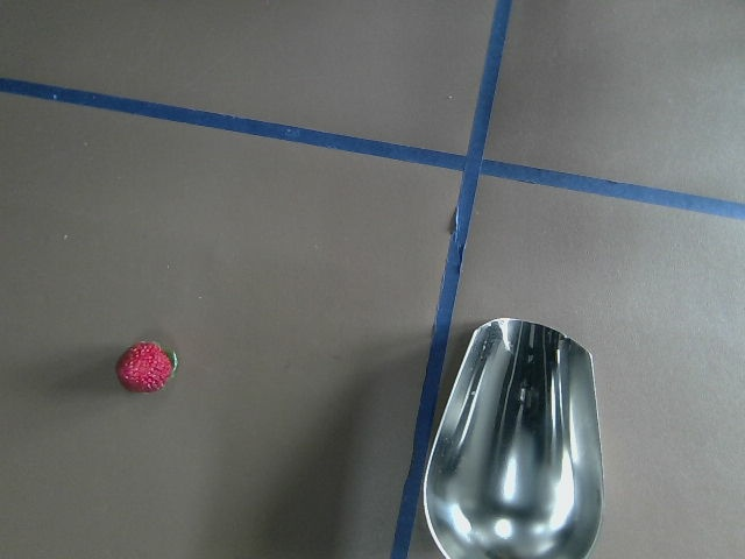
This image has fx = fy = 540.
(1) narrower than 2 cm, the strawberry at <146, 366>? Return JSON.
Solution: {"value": false}
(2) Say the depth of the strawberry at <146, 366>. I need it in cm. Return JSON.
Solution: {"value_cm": 32.6}
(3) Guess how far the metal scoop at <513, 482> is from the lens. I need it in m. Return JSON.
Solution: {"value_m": 0.310}
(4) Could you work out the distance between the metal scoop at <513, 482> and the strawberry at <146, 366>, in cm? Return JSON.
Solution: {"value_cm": 22.9}
